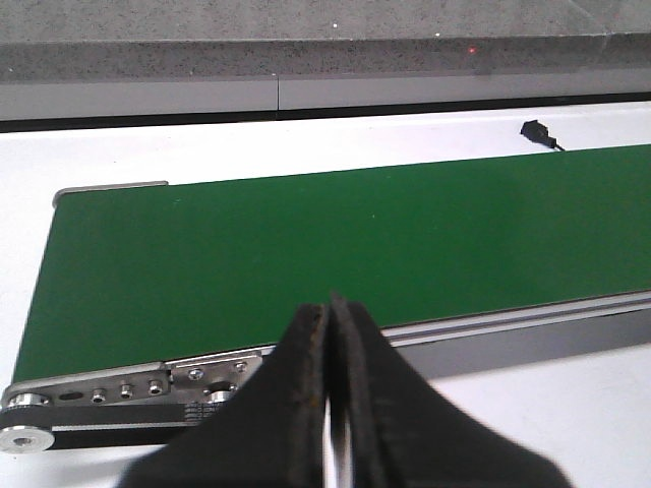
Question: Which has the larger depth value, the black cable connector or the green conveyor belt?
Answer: black cable connector

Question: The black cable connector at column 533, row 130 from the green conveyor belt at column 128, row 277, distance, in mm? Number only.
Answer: 462

